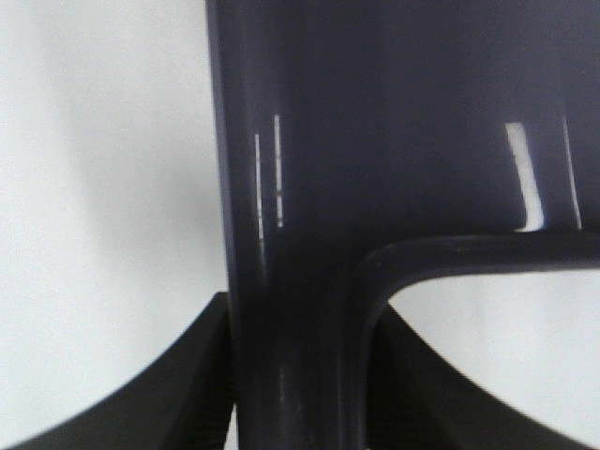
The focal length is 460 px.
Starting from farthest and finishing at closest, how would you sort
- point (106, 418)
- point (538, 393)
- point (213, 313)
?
point (538, 393) → point (213, 313) → point (106, 418)

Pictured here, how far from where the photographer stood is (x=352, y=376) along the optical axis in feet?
0.409

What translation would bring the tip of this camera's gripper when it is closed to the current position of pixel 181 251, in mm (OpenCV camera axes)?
(-41, -15, 42)

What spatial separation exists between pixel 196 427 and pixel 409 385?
0.035 metres

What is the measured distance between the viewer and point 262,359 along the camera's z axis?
131 mm

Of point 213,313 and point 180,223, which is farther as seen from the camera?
point 180,223

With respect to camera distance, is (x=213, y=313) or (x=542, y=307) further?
(x=542, y=307)

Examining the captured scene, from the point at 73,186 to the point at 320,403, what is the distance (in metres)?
0.105

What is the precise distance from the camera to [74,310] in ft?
0.562

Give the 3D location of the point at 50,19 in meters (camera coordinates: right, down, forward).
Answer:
(-0.074, -0.055, 0.139)

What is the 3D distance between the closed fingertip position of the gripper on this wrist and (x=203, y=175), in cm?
6.1

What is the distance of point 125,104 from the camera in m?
0.147

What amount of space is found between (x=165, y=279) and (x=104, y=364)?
0.148 ft

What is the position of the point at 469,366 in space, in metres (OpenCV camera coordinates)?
(0.065, 0.061, 0.176)

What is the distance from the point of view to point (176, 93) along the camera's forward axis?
14.5 centimetres

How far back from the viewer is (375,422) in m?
0.098

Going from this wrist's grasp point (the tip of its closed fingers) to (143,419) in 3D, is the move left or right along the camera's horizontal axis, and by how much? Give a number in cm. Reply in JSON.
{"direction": "left", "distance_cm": 2.2}

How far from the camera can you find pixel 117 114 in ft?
0.486

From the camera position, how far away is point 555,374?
0.580ft

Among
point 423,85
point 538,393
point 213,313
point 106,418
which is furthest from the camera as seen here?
point 538,393

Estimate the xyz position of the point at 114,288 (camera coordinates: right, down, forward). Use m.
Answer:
(-0.066, 0.030, 0.168)

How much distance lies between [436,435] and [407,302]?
4.19 inches

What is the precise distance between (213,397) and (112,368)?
11.2 cm

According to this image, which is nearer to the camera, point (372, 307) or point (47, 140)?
point (372, 307)

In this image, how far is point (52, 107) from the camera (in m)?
0.148

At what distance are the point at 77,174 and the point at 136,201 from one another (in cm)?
2.1

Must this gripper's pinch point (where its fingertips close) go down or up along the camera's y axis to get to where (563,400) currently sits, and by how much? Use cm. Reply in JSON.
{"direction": "down", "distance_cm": 4.4}
